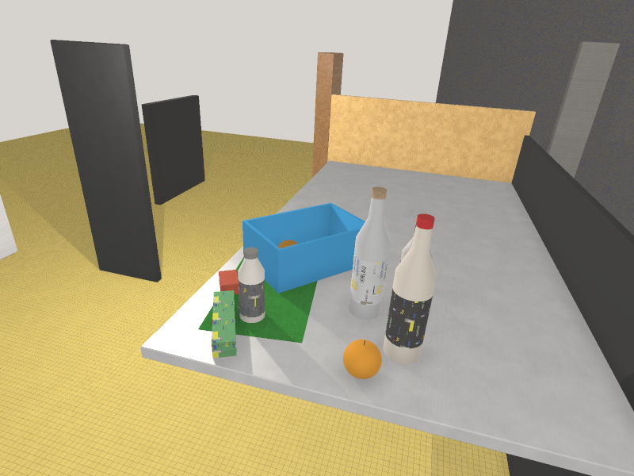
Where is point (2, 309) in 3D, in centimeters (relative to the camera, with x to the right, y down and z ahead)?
(-151.5, 34.2, 192.7)

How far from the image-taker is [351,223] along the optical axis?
1168 mm

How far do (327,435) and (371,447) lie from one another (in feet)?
0.502

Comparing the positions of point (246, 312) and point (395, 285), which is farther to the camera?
point (246, 312)

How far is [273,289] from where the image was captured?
101.1 centimetres

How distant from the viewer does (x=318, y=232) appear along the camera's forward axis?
125.2 centimetres

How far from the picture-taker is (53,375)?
157.2 cm

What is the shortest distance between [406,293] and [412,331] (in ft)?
0.276

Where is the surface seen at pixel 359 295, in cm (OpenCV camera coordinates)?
(9.5, 12.9, 89.8)

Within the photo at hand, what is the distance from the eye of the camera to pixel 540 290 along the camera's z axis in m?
1.070

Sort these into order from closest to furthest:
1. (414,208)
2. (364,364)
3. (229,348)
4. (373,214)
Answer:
(364,364) < (229,348) < (373,214) < (414,208)

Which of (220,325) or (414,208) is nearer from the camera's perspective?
(220,325)

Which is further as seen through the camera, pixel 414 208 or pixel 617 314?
pixel 414 208

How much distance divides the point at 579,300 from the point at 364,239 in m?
0.602

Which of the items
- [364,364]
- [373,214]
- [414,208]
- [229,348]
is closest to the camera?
[364,364]

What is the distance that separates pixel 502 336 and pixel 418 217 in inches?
15.60

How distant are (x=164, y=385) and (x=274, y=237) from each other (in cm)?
83.9

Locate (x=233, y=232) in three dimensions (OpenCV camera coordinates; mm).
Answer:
(-589, -36, 2815)

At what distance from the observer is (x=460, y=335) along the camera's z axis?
2.904 feet

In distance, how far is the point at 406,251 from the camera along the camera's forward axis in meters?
0.886

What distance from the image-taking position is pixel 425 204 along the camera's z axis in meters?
1.625

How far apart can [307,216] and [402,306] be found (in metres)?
0.533

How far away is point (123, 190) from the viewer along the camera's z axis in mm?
1999
